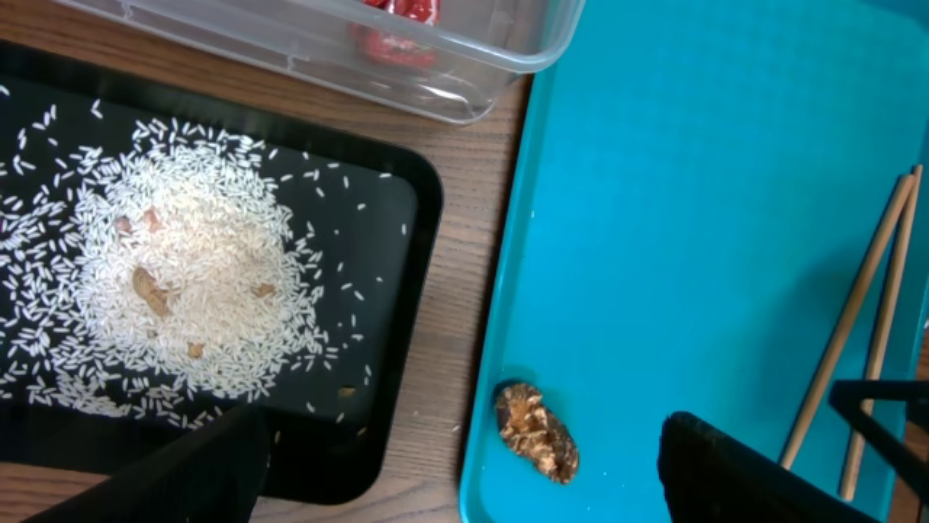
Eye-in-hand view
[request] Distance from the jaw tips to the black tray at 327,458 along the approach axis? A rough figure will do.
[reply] 5 inches
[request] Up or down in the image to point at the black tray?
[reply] down
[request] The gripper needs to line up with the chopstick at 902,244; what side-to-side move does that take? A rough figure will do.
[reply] 12 inches to the right
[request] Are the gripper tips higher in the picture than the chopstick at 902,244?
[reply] no
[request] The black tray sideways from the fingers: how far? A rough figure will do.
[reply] 3 inches to the left
